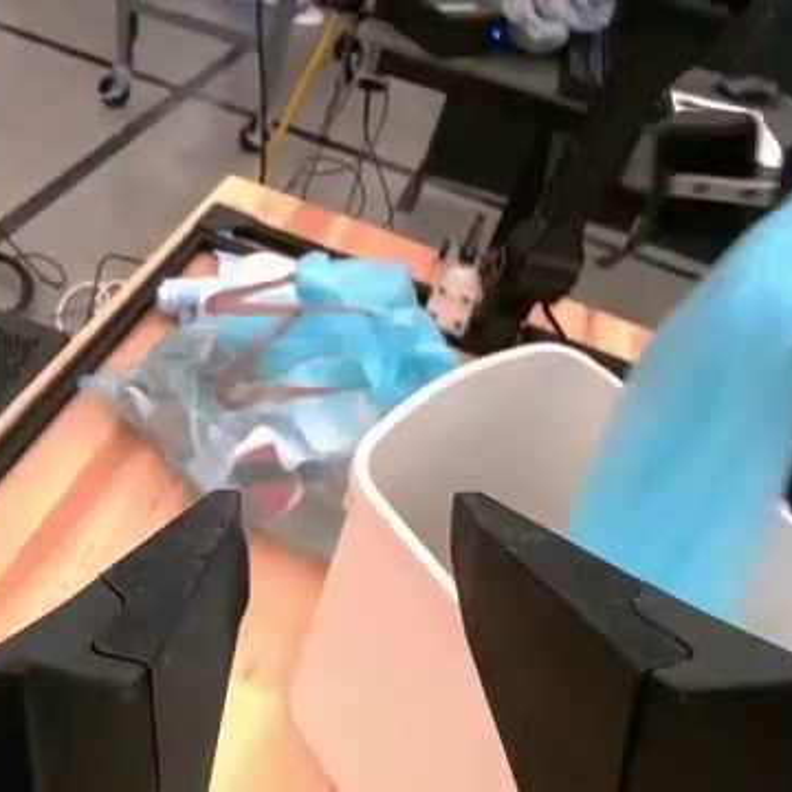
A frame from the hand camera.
**What's the fingertip-to-target distance if the target is the white bin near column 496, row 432? Tell me briefly.**
It's 0.31 meters.

